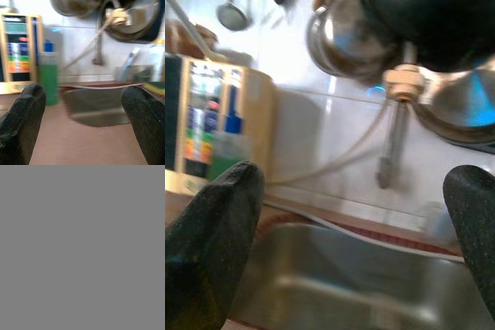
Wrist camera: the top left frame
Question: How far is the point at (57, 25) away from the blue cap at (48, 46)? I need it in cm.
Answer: 27.5 centimetres

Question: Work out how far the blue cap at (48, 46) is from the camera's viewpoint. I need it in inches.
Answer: 16.5 inches

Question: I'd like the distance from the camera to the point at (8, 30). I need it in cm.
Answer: 42.9 centimetres

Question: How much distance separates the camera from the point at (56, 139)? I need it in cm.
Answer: 30.2 centimetres

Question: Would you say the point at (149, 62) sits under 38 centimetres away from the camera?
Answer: No

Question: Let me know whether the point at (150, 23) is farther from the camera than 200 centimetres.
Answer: No

